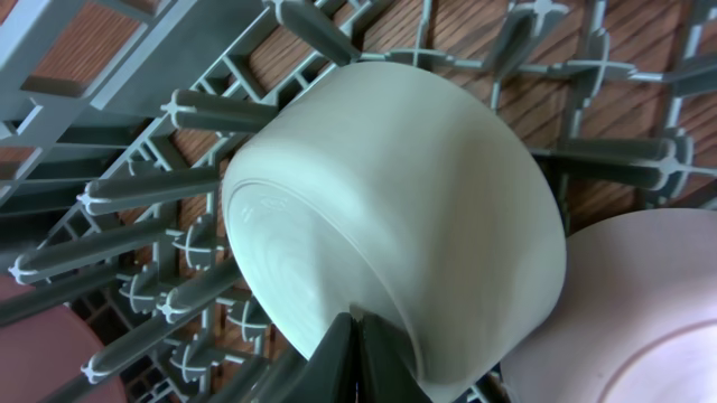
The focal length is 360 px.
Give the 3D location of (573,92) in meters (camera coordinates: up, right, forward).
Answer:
(0.049, 0.099, 0.163)

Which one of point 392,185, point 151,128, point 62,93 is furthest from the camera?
point 151,128

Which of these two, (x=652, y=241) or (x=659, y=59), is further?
(x=659, y=59)

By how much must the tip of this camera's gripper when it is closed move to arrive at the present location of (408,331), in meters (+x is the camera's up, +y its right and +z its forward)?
(0.003, 0.013, -0.007)

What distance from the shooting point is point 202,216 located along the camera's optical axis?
209 millimetres

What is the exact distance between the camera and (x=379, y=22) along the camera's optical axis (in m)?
0.184

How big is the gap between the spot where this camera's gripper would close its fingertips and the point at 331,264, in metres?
0.019

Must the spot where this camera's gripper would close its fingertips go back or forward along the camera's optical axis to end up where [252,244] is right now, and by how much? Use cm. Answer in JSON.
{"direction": "forward", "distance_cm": 2.5}

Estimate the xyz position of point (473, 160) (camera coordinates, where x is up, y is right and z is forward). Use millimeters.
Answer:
(10, 31, 96)

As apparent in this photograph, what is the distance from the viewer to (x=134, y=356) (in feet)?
0.540

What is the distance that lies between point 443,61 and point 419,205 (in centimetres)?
10.5

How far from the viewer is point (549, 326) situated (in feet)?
0.395

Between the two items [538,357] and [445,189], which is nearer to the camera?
[445,189]

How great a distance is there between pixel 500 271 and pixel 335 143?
55 mm

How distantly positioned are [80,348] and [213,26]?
200 millimetres

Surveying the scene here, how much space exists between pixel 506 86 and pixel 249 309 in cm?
17.7

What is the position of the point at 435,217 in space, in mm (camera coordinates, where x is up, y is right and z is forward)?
(-4, 20, 90)

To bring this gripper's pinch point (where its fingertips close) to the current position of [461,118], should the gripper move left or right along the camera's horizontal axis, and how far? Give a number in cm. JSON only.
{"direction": "right", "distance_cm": 2.9}

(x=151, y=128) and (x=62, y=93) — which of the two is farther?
(x=151, y=128)

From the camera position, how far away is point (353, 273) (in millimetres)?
93

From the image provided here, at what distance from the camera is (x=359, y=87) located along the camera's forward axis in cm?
10.7

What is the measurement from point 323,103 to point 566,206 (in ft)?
0.424

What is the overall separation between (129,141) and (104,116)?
0.092ft

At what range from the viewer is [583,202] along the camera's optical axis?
169mm

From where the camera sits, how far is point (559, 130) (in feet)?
0.557

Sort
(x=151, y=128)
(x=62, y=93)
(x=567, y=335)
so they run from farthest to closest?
(x=151, y=128)
(x=62, y=93)
(x=567, y=335)

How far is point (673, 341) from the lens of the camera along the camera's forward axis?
0.096 metres
